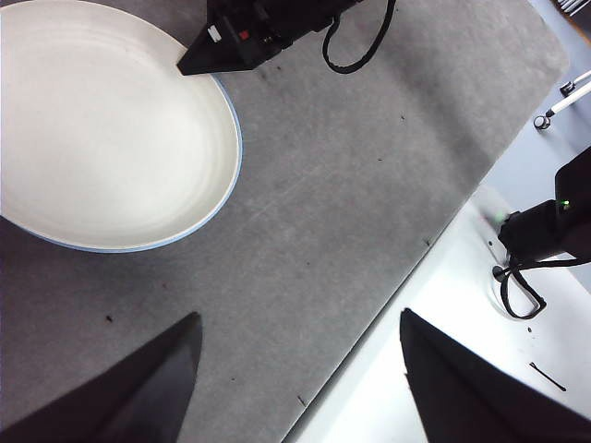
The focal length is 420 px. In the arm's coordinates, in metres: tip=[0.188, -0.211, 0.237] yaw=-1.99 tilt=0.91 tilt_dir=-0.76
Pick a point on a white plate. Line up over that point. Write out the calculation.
White plate: pixel (102, 129)
Where the gripper would land: (183, 393)
Offset right in the image ≈ -0.088 m
Offset up in the image ≈ 0.176 m
Image right, in the arm's axes = (cos(yaw), sin(yaw)) = (cos(-1.99), sin(-1.99)) = (-0.407, -0.913)
Image up, in the arm's axes = (-sin(yaw), cos(yaw)) = (0.913, -0.407)
Move = offset right × image right + offset up × image up = -0.088 × (-0.407, -0.913) + 0.176 × (0.913, -0.407) = (0.197, 0.009) m
New position = tip + move = (0.188, -0.211) + (0.197, 0.009) = (0.385, -0.202) m
Length of the move = √(0.197² + 0.009²) = 0.197 m
Lined up before the move (within 0.02 m)? 0.197 ≥ 0.02, so no
